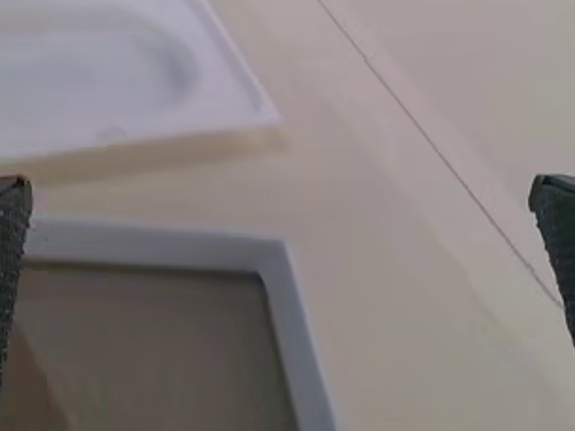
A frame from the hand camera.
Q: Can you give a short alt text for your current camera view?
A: Blurry close-up of pale items on a cream surface
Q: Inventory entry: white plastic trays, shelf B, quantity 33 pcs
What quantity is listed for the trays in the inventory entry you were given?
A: 33 pcs
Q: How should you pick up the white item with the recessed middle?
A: Grip it gently by its rim
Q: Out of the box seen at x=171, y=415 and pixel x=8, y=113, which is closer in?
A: box seen at x=171, y=415
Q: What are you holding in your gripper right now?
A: Nothing
